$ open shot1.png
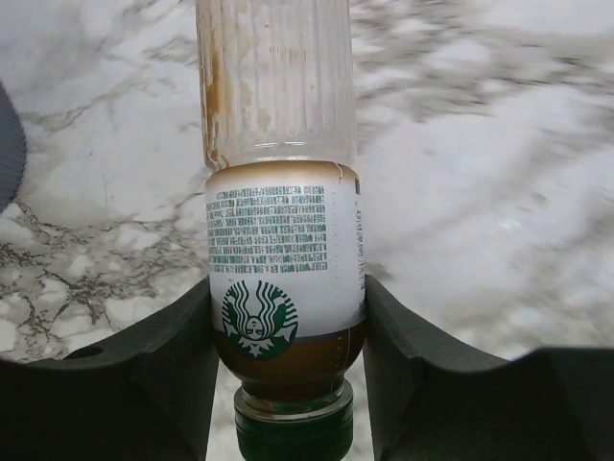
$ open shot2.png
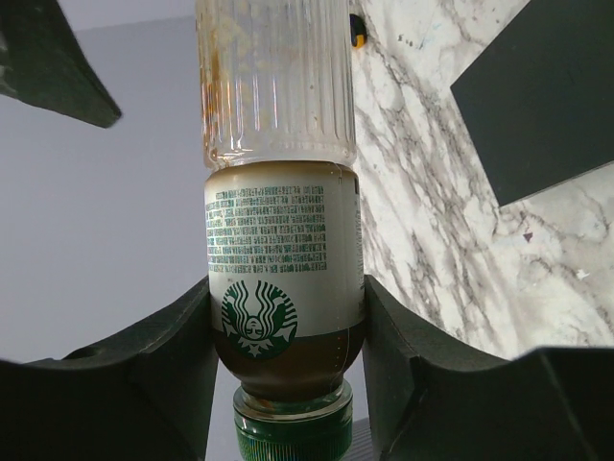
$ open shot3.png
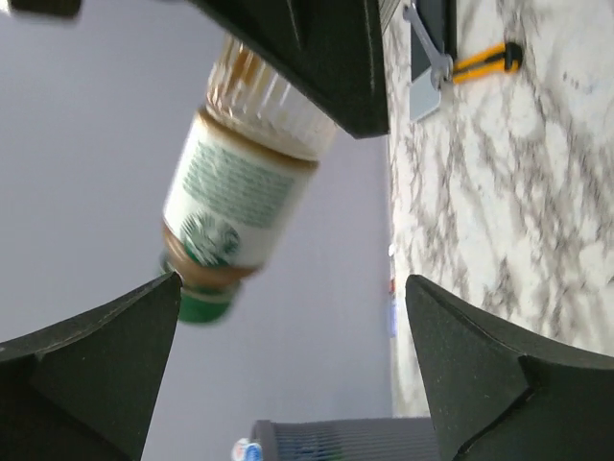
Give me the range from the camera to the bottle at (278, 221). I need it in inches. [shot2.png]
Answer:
From where the picture was taken, the bottle at (278, 221) is about 4.1 inches away.
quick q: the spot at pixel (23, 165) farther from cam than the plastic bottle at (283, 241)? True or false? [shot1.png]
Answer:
True.
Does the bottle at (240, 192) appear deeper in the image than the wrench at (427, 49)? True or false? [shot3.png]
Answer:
False.
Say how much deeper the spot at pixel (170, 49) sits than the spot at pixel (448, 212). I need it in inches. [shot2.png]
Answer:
Along the depth axis, the spot at pixel (170, 49) lies beyond the spot at pixel (448, 212) by 16.4 inches.
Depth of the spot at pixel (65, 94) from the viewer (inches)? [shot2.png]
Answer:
The depth of the spot at pixel (65, 94) is 6.9 inches.
